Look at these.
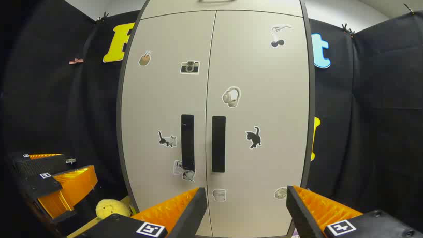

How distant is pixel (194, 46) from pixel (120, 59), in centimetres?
64.6 centimeters.
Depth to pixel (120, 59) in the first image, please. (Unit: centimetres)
77.9 centimeters.
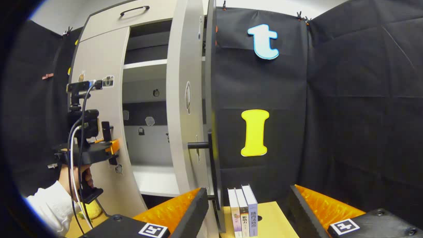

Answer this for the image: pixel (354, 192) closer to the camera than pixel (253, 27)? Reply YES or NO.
YES.
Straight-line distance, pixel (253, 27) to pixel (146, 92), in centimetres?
68.9 centimeters.
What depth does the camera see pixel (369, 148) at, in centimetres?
41.0 centimeters.
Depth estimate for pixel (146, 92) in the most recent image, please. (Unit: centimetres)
68.5 centimeters.
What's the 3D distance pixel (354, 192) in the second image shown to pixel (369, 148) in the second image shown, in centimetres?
24.8 centimeters.
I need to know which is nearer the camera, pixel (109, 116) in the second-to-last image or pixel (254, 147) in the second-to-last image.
Pixel (254, 147) in the second-to-last image.
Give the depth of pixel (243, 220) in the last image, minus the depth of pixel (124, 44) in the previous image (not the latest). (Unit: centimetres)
-30.3 centimeters.
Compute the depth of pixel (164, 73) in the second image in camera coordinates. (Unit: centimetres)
54.7 centimeters.
